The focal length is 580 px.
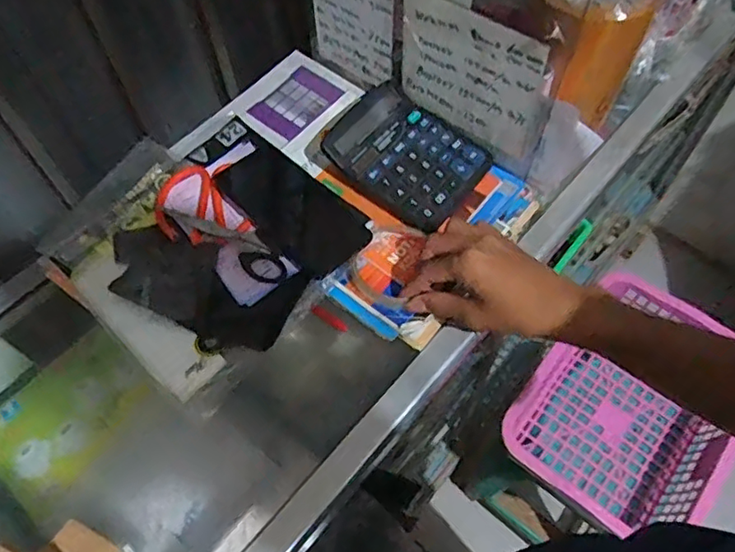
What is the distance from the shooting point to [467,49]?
0.522m

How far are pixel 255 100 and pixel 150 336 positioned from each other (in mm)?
306

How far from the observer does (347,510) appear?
73.9 centimetres

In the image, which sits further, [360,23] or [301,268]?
[360,23]

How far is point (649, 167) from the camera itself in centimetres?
164.0

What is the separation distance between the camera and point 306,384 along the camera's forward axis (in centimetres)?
67.5

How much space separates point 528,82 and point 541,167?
0.101 meters

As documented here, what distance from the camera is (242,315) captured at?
0.518 m

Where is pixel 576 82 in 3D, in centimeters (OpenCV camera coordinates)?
(19.2, -17.8, 53.3)

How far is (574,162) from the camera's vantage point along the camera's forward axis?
552 millimetres

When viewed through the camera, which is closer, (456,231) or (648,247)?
(456,231)

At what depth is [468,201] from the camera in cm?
58.5

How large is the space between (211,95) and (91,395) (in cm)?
49.0

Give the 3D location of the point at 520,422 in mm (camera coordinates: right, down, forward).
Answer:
(280, 268, 1059)

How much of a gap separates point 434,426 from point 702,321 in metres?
0.579

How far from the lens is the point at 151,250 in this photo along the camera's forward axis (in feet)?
1.809

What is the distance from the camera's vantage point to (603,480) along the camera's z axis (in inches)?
40.50

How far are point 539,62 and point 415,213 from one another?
0.173 m

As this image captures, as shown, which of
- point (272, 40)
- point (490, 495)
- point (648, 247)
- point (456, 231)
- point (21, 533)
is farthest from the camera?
point (648, 247)

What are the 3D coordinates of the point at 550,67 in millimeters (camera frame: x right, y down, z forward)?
(154, -175, 487)

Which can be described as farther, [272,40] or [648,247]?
[648,247]

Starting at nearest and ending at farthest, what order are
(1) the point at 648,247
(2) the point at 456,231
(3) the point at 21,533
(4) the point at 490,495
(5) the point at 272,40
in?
(2) the point at 456,231 < (3) the point at 21,533 < (5) the point at 272,40 < (4) the point at 490,495 < (1) the point at 648,247

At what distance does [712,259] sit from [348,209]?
5.876 ft
